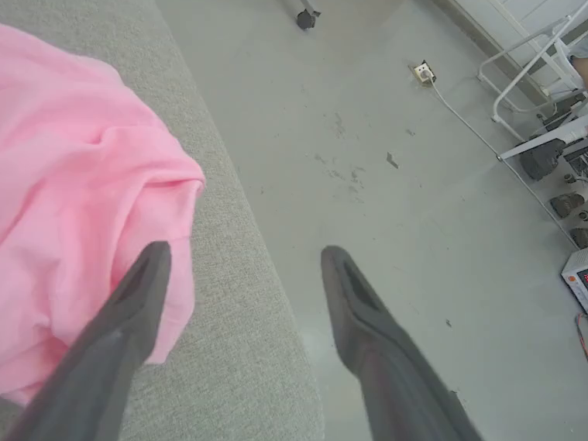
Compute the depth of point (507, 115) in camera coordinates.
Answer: Point (507, 115) sits 208.3 centimetres from the camera.
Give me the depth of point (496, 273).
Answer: Relative to the camera, point (496, 273) sits at a depth of 127.2 centimetres.
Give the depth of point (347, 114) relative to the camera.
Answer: In this image, the depth of point (347, 114) is roughly 114.0 centimetres.
